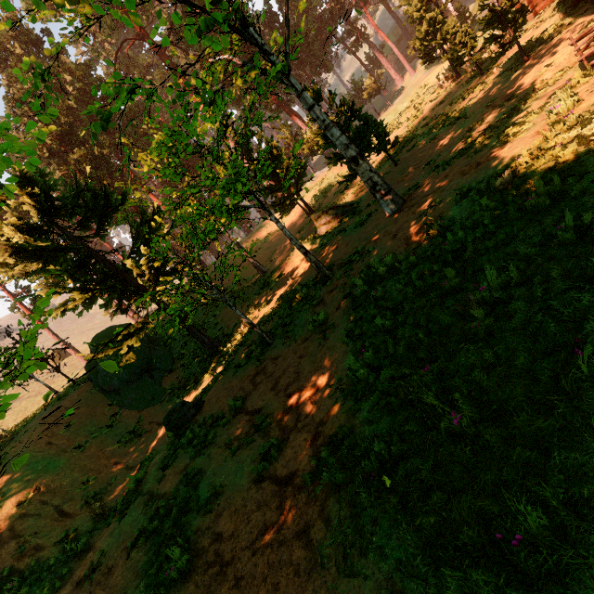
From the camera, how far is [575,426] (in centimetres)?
268

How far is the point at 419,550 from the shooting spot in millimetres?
2805

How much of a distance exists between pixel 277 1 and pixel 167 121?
26.4 metres

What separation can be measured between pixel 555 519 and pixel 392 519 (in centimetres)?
159

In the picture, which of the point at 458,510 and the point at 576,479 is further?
the point at 458,510

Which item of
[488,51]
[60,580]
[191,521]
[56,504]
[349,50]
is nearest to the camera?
[191,521]

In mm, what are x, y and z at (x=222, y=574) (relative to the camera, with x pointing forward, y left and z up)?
(4527, 1139, -4237)

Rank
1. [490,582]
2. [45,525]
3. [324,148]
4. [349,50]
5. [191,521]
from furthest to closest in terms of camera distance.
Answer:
[349,50] → [324,148] → [45,525] → [191,521] → [490,582]

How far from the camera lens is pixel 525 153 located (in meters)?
6.57

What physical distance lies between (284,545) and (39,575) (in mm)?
9729

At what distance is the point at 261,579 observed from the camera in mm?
3957

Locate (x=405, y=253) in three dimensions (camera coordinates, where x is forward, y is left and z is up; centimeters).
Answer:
(800, -291, 116)

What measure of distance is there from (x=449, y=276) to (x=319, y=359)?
12.3ft

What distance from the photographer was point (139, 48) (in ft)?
230

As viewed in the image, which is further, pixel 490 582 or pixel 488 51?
pixel 488 51

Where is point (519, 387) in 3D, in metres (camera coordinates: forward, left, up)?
(3.30, -2.47, -1.01)

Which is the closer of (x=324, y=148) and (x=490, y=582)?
(x=490, y=582)

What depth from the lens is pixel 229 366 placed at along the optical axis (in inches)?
493

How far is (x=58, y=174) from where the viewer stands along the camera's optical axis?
96.5 ft

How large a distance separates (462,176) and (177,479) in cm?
1161

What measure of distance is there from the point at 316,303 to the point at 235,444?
5.12 metres

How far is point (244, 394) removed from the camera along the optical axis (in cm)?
927

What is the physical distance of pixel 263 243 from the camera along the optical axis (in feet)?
110
